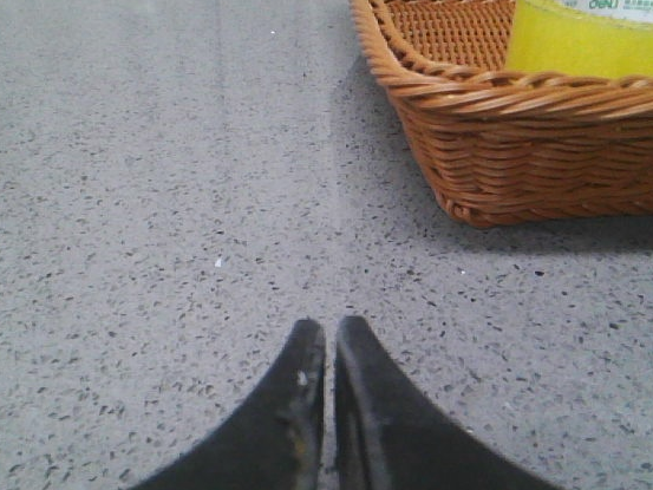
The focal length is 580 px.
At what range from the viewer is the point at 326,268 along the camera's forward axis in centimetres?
20.8

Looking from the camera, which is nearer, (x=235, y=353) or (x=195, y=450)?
(x=195, y=450)

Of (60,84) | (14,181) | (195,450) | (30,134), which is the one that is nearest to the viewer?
(195,450)

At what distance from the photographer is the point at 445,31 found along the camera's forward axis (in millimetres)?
386

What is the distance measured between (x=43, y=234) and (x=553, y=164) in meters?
0.187

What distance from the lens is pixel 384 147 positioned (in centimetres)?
28.0

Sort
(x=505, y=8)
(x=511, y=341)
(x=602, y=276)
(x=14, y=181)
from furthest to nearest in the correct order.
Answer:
(x=505, y=8) → (x=14, y=181) → (x=602, y=276) → (x=511, y=341)

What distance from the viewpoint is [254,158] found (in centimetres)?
27.1

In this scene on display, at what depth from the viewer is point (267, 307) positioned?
0.192m

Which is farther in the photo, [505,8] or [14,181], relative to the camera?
[505,8]

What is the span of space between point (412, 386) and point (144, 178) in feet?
0.657

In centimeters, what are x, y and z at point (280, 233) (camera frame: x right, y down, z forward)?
(-1.8, -0.5, 22.4)

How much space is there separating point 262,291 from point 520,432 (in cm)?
9.1

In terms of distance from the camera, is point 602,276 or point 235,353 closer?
point 235,353

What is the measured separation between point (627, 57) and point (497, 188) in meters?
0.075

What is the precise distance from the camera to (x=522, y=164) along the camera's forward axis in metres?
0.193

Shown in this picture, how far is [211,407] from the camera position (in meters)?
0.161

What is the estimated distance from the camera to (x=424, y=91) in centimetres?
16.9

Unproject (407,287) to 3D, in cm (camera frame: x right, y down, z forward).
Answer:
(2.8, 1.4, 19.9)

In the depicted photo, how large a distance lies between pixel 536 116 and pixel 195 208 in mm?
136

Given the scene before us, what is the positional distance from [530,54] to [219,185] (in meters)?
0.146

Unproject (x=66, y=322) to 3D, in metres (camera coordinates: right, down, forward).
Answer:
(-0.082, 0.025, 0.187)

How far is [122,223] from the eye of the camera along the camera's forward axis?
230mm
